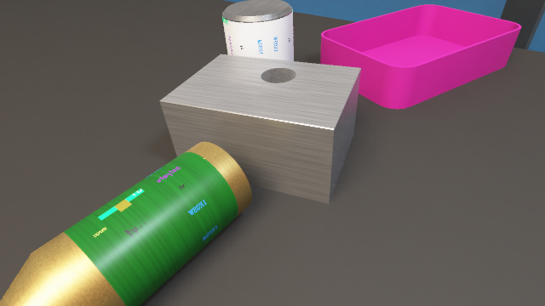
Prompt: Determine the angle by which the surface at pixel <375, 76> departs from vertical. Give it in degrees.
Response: 0 degrees

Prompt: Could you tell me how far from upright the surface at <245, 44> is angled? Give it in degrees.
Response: 0 degrees

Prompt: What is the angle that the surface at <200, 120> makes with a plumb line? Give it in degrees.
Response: 0 degrees

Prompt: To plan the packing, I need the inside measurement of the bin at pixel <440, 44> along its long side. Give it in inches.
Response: 8.6 inches

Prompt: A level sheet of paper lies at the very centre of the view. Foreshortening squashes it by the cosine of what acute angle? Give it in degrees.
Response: 52 degrees

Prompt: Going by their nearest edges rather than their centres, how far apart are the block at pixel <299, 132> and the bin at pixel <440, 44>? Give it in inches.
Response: 2.7 inches

